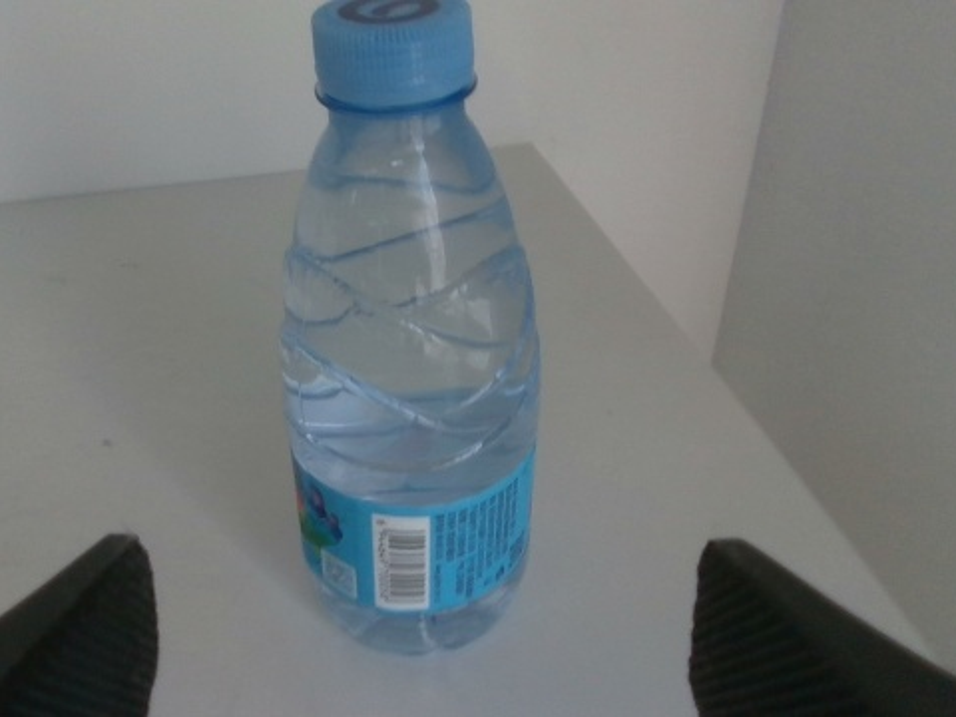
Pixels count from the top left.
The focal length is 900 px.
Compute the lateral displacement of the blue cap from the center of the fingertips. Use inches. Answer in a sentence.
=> To line the gripper up with the blue cap, it needs to move 0.2 inches left.
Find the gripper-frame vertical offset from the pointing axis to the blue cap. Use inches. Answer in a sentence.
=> Aligning the fingers with the blue cap, as seen in the wrist camera, takes a vertical move of 2.7 inches up.
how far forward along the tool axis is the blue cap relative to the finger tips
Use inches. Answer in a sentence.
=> In the pointing direction, the distance still to close between the jaws and the blue cap is 2.7 inches.
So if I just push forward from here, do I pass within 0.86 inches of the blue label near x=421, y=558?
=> nope
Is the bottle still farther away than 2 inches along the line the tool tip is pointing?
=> yep
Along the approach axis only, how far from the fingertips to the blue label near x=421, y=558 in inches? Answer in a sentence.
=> For the fingertips to be even with the blue label near x=421, y=558, the arm must advance 3.6 inches.
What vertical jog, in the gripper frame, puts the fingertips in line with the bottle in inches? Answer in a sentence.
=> Looking through the wrist camera, the vertical separation between the gripper's forward line and the bottle is 0.3 inches up.
